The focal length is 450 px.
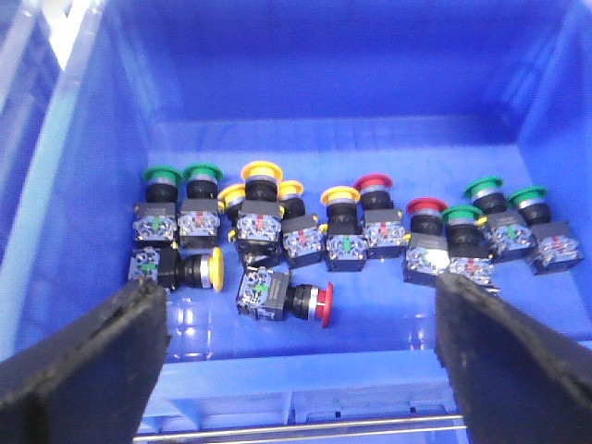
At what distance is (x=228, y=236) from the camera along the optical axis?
413 mm

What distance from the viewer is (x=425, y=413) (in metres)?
0.331

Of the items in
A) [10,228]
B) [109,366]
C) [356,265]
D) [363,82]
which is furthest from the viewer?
[363,82]

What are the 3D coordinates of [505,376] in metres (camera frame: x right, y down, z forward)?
(0.039, 0.032, 0.085)

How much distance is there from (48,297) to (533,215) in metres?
0.398

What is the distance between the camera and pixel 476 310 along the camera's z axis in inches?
3.75

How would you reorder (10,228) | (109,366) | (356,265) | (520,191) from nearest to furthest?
1. (109,366)
2. (10,228)
3. (356,265)
4. (520,191)

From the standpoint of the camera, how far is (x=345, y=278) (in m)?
0.414

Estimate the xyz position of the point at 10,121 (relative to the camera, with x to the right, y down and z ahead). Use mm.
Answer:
(-193, -55, 311)

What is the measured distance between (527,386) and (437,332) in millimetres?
41

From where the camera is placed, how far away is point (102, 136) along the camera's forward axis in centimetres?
34.4

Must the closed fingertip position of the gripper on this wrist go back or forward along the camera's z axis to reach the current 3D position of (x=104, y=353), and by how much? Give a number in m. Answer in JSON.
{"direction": "back", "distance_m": 0.031}

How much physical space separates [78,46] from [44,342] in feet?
0.995

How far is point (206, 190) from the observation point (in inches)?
16.61

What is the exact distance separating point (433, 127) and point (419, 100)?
3.8 centimetres

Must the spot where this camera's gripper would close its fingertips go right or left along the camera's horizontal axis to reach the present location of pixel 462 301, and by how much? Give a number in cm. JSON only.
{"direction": "right", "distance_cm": 3.7}

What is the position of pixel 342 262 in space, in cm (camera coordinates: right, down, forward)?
(4.0, 5.2, 39.9)

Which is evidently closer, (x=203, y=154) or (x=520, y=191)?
(x=520, y=191)

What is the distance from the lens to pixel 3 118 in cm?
30.5

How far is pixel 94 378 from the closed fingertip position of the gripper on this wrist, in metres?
0.050

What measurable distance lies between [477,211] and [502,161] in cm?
10.7

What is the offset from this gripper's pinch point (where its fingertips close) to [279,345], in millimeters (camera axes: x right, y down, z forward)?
(-14, 85, 263)

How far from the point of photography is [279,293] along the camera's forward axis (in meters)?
0.373

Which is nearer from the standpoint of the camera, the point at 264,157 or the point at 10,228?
the point at 10,228

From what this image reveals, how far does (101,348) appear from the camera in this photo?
84 mm

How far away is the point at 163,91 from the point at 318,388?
1.145ft

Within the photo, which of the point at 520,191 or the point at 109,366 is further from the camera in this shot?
the point at 520,191
